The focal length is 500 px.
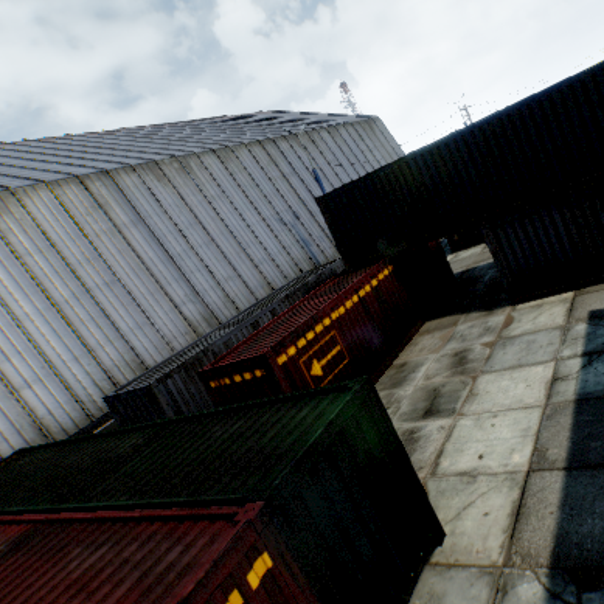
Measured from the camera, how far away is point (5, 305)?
19.7 m

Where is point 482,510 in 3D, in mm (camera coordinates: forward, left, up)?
(7999, -3001, -3448)

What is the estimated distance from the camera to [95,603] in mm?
5573

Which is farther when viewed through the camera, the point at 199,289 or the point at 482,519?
the point at 199,289

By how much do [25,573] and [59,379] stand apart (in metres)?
13.6

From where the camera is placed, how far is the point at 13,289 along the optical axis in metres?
20.2

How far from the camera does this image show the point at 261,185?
31.8 m

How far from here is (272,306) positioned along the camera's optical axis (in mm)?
20202

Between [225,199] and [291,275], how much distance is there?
18.7 feet

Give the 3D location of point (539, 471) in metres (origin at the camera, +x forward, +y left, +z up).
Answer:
(8.10, -4.08, -2.90)

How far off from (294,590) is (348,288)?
1090cm

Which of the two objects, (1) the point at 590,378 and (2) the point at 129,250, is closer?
(1) the point at 590,378

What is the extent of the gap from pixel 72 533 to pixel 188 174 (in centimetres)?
2312

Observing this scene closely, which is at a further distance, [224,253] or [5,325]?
[224,253]

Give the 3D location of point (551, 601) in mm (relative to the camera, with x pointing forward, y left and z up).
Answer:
(5916, -3121, -3738)

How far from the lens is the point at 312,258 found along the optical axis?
31673mm

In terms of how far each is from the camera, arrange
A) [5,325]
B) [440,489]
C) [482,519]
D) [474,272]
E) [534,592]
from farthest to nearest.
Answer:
[474,272]
[5,325]
[440,489]
[482,519]
[534,592]

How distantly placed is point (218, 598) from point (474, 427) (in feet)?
23.2

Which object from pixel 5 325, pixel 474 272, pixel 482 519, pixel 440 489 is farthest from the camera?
pixel 474 272

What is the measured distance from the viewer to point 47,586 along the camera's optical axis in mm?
6523

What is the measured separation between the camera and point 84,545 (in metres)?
7.10

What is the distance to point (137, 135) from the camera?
36499 mm

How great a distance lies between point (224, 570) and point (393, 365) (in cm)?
1176
